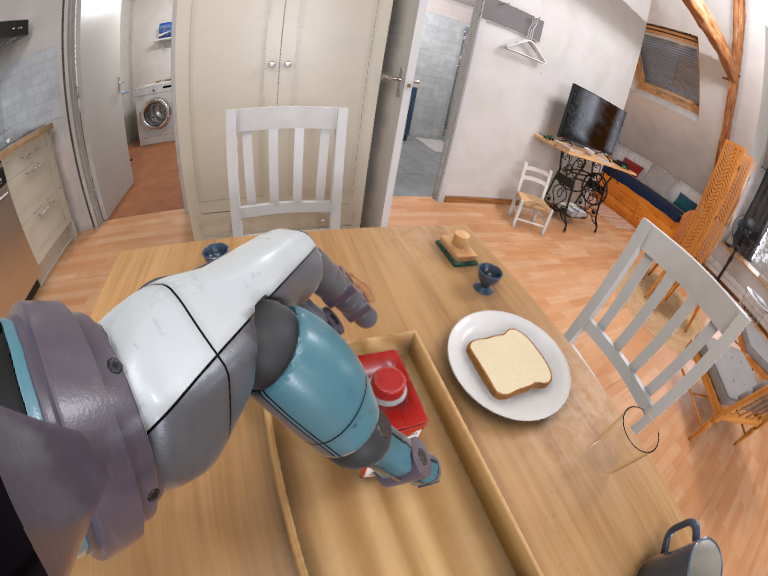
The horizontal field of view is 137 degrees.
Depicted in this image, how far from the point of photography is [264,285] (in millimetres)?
99

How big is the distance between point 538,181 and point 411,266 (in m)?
2.537

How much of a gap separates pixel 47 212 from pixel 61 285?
20.71 inches

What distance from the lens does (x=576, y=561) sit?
22.1 cm

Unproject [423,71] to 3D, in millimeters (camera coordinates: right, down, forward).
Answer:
(579, -3175, 3957)

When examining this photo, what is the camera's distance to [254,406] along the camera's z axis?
13.30 inches

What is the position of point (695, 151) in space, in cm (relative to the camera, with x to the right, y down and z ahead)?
(426.8, -187.0, 262.8)

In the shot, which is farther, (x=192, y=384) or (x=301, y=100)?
(x=301, y=100)

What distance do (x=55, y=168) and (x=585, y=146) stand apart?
4496 millimetres

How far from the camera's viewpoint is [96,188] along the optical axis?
1658mm

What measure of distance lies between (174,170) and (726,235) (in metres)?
7.296

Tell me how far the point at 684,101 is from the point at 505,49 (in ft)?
10.568

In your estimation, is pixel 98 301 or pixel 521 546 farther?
pixel 98 301

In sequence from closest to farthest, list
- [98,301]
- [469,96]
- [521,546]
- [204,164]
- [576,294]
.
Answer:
[521,546] → [98,301] → [204,164] → [576,294] → [469,96]

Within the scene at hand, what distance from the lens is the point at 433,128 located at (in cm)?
464.6

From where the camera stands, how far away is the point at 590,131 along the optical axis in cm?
234.4

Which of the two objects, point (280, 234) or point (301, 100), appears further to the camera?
point (301, 100)

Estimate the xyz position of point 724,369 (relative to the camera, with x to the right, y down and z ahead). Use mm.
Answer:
(1943, 465, 1046)

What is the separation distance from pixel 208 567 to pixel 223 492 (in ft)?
0.278

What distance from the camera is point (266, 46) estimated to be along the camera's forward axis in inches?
43.05

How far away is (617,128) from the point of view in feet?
7.869

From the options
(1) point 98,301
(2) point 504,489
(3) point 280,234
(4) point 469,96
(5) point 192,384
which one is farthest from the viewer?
(4) point 469,96

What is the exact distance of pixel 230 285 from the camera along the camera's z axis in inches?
3.43
